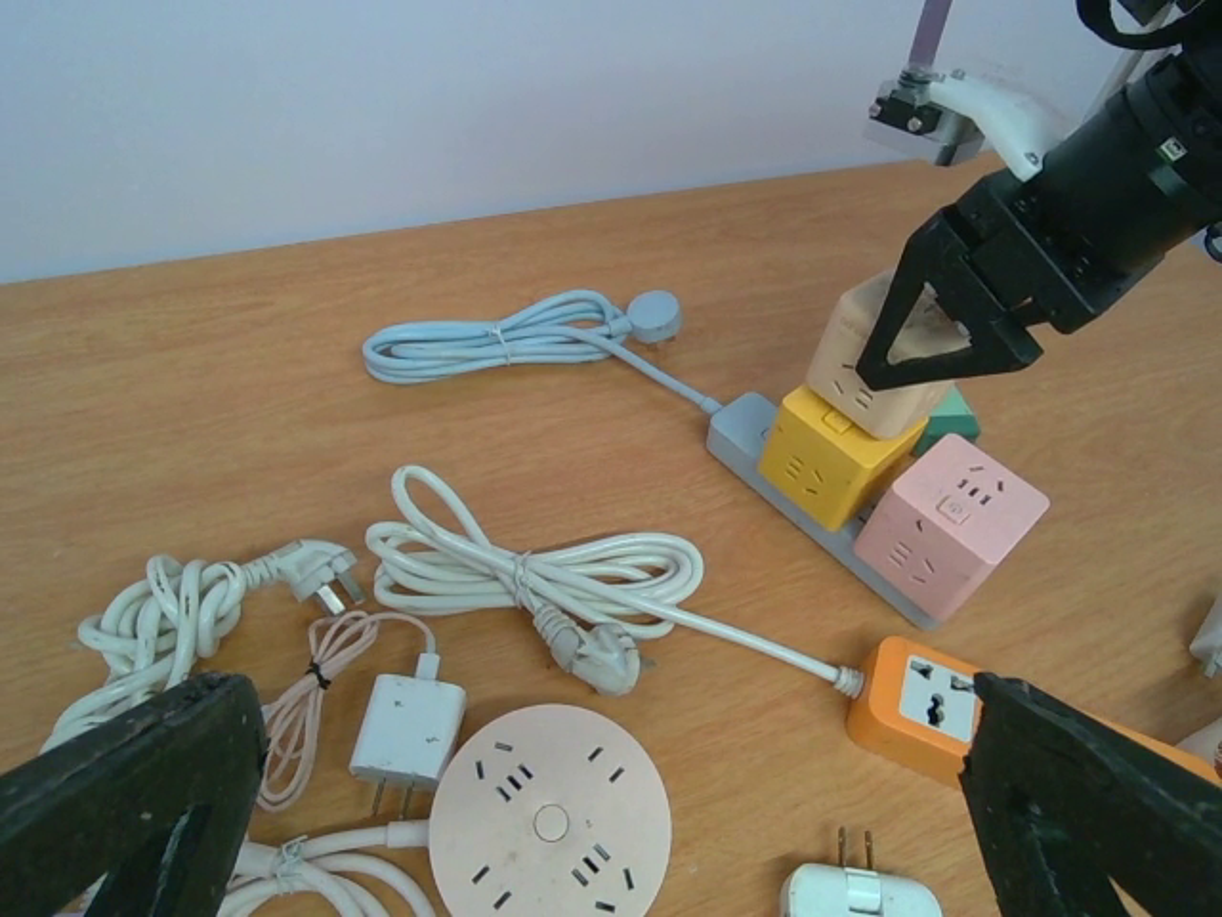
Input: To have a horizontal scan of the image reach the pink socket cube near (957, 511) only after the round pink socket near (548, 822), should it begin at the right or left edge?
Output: left
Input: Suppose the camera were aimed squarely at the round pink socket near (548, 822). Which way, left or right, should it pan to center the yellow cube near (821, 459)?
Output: right
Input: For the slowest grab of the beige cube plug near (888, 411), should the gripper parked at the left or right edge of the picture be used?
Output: left
